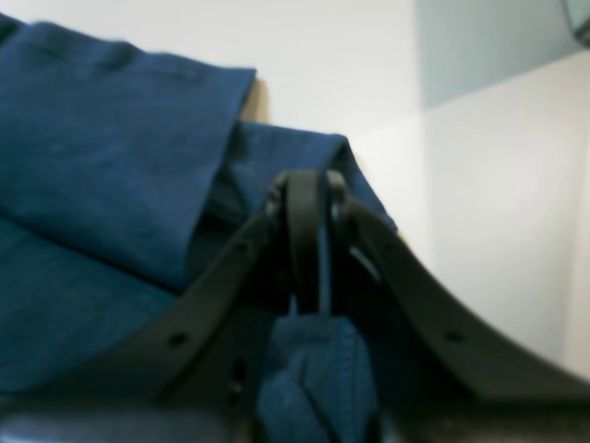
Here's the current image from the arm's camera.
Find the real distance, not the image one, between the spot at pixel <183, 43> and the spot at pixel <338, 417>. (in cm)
About 20.5 centimeters
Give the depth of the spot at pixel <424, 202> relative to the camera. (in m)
About 0.180 meters
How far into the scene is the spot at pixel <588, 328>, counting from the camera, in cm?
About 16.8 centimeters
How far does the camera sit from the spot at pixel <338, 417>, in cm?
About 14.1 centimeters
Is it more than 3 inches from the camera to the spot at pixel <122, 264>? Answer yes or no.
Yes
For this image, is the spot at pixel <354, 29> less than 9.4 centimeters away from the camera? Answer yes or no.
No
